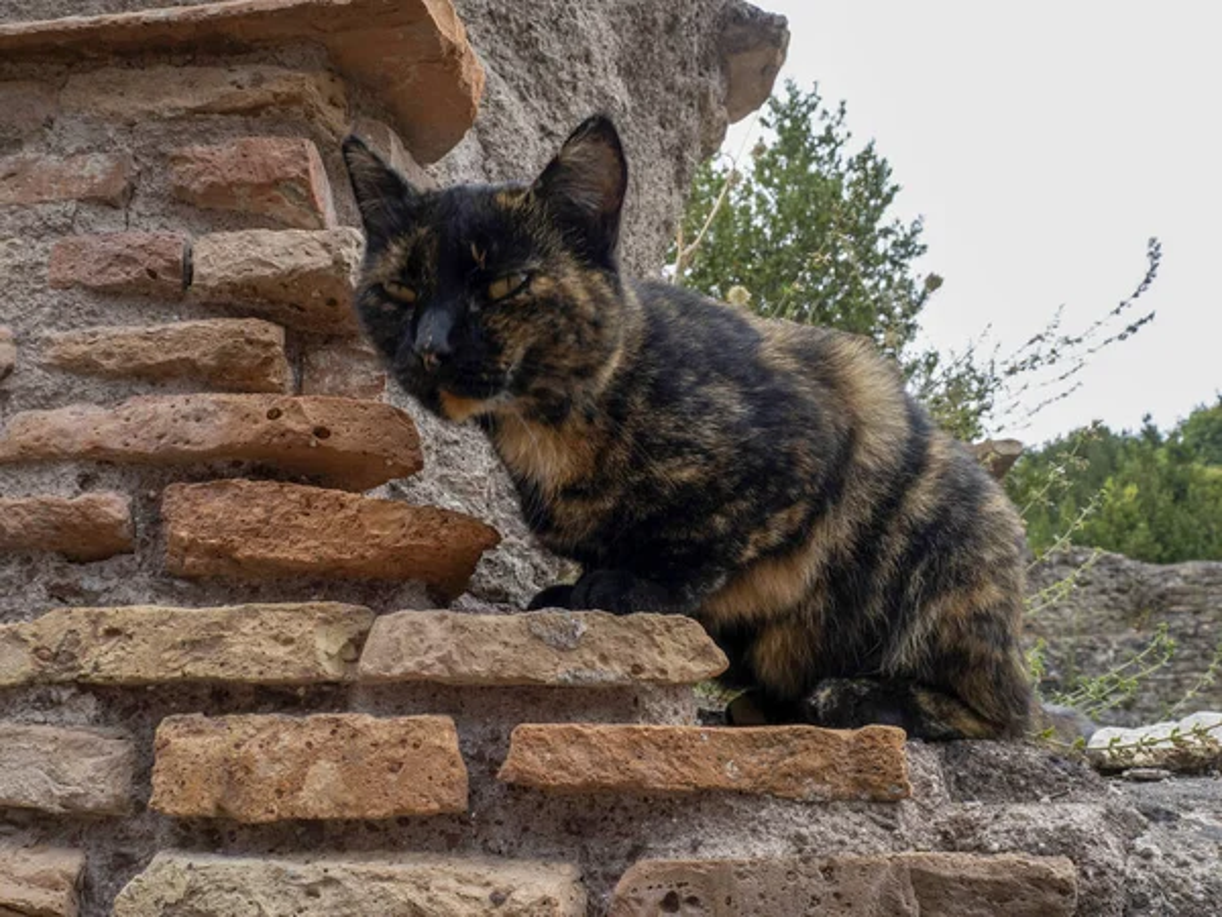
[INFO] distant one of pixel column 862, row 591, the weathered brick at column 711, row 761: pixel column 862, row 591
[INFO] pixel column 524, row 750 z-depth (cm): 95.2
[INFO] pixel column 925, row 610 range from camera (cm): 116.9
